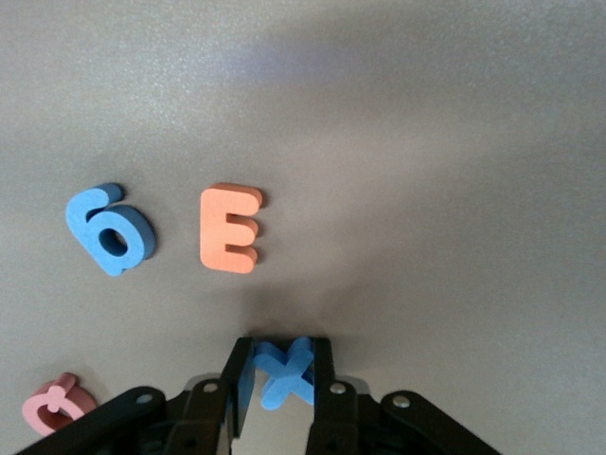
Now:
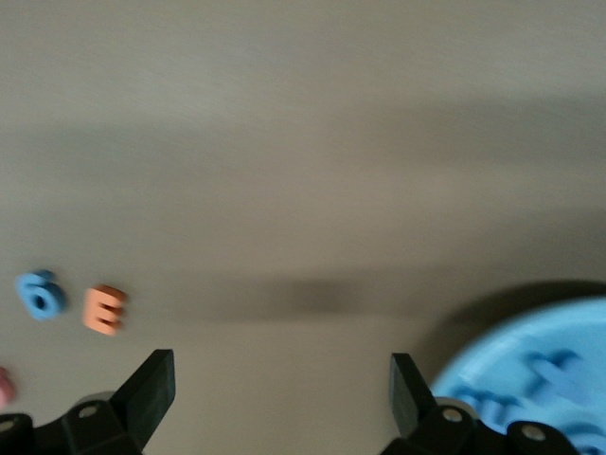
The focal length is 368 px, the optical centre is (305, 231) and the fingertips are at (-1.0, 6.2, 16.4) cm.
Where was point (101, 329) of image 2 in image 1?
[236, 265]
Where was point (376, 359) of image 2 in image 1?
out of view
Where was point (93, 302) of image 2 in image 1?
[215, 217]
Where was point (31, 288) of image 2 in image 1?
[98, 218]
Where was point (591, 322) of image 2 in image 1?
out of view
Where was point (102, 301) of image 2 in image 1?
[233, 210]
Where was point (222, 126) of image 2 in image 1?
out of view
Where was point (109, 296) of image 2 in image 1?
[245, 195]
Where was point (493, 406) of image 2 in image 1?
out of view
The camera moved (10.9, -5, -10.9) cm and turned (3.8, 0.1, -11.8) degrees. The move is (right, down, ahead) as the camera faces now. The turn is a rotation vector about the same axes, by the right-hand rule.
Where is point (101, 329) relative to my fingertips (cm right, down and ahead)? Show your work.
In image 1: (236, 265)
Lens distortion: small
With the camera's turn undone = (236, 265) rotated by (-3.8, -0.1, 11.8) degrees = (227, 275)
Disparity in x = 227 - 101 = 126 px
Pixels from centre = 227 - 305 = -78 px
Depth = (focal length × move right - pixels from centre × move ahead) / disparity = (368 × 10.9 - (-78) × (-10.9)) / 126 = (4011.2 - 850.2) / 126 = 3161 / 126 = 25.1 cm
Right of the camera ≈ -14.1 cm
Down from the camera ≈ 6.7 cm
Offset = (right, down, depth) - fingertips = (-14.1, 6.7, 25.1) - (-1.0, 6.2, 16.4) = (-13.1, 0.5, 8.7) cm
Between the fingers? no
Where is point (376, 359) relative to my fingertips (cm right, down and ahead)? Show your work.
In image 1: out of view, so can't triangulate
Depth ≈ 23.3 cm
Right of the camera = (x - centre x) × depth / focal length = (376 - 305) × 23.3 / 368 = 4.5 cm
Down from the camera = (y - centre y) × depth / focal length = (359 - 231) × 23.3 / 368 = 8.1 cm
Offset = (right, down, depth) - fingertips = (4.5, 8.1, 23.3) - (-1.0, 6.2, 16.4) = (5.5, 1.9, 6.9) cm
Between the fingers? no
